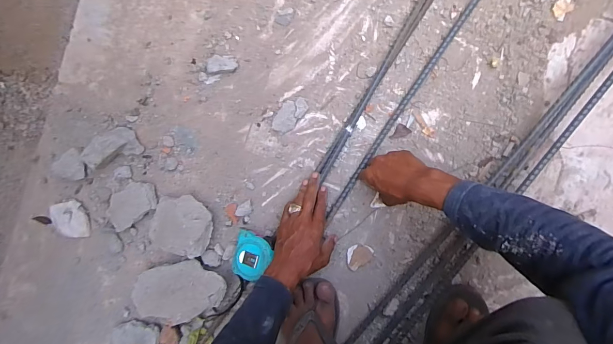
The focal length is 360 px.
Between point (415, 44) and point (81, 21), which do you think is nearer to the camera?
point (415, 44)

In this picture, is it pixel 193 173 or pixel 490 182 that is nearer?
pixel 490 182

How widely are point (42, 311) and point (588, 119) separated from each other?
1091 mm

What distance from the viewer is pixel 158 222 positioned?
65.1 centimetres

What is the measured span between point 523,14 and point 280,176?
1.602 ft

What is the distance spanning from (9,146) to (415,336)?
0.870 meters

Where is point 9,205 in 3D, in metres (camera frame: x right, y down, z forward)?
(-0.622, 0.070, 0.751)

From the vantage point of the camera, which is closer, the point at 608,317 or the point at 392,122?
the point at 608,317

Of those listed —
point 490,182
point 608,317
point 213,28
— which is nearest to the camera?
point 608,317

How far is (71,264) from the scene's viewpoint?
2.384 ft

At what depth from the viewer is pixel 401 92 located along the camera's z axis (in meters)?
0.621

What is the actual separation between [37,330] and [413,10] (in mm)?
968

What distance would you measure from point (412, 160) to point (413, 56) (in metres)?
0.202

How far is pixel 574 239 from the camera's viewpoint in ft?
1.190

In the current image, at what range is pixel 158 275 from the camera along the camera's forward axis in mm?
650

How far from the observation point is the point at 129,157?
2.240 ft

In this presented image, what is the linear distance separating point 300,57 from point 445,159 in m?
0.312

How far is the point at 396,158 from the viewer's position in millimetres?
538

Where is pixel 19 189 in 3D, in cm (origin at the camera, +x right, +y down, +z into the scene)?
(-59.3, 3.7, 74.1)

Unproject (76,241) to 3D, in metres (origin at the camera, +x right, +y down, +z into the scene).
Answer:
(-0.458, 0.139, 0.714)

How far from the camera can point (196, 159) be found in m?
0.672

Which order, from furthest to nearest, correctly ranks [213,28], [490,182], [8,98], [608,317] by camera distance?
[8,98]
[213,28]
[490,182]
[608,317]

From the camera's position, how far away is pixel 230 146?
66.3 centimetres
